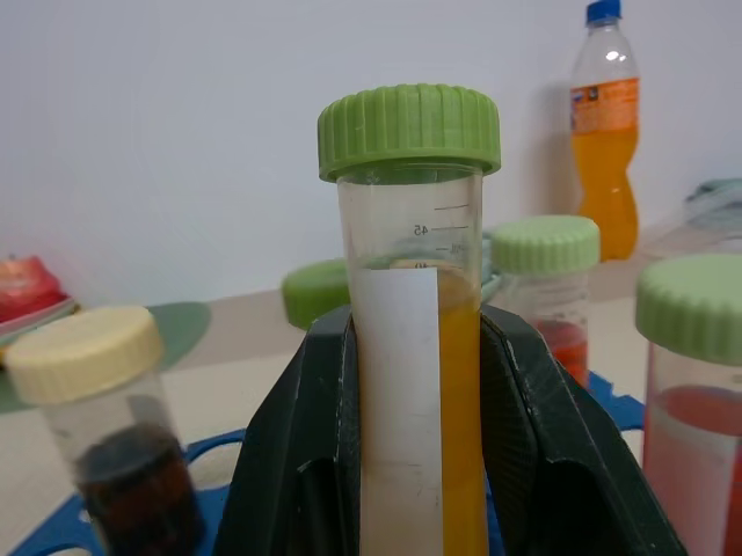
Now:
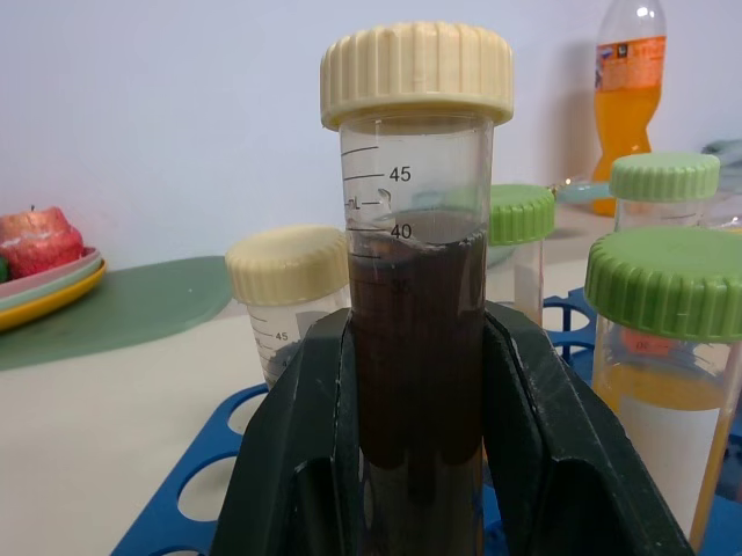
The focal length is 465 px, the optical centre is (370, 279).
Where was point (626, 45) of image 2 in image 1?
[596, 88]
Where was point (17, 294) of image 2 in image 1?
out of view
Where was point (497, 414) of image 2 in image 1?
on the gripper
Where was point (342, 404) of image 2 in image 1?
on the gripper
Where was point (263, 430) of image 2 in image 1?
on the gripper
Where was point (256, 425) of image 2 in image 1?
on the gripper
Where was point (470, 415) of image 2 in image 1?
on the gripper
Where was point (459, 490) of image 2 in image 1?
on the gripper
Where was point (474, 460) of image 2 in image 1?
on the gripper
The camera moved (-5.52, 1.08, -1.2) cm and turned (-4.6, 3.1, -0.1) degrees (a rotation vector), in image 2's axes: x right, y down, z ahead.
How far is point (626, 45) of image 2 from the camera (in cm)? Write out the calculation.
In image 1: (596, 88)
Lens distortion: small
Without the rotation = (596, 88) rotated by (4.6, -3.1, 0.1) degrees = (574, 49)
Parallax in x = 574 - 626 = -52 px
Pixels from centre = 574 - 370 = 204 px
Depth = (focal length × move right - pixels from centre × move ahead) / parallax = (465 × (-5.52) - 204 × (-1.2)) / (-52) = (-2566.8 - (-244.8)) / (-52) = -2322 / (-52) = 44.7 cm
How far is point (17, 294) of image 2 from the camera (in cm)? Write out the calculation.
In image 1: out of view, so can't triangulate
Estimated depth ≈ 38.8 cm
